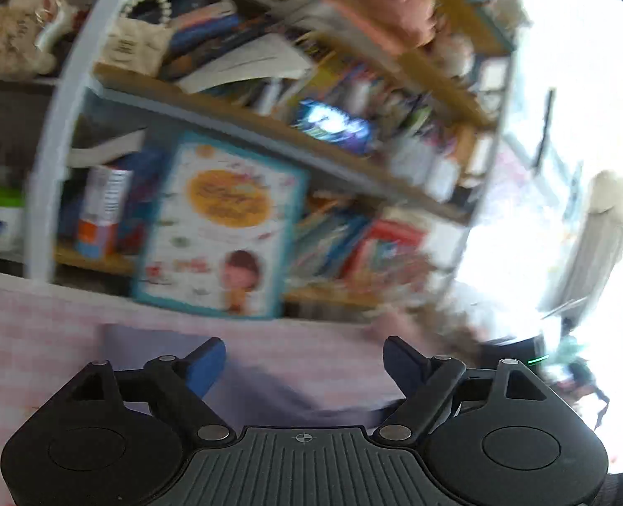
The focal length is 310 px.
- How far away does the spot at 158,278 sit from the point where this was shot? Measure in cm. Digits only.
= 43.3
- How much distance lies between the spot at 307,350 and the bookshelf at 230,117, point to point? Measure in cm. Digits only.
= 40.3
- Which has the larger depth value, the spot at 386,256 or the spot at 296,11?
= spot at 386,256
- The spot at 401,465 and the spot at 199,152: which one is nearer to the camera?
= spot at 401,465
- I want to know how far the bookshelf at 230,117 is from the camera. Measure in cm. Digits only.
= 47.2
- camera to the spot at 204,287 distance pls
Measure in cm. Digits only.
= 46.9
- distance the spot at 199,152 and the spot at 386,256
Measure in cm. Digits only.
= 51.7
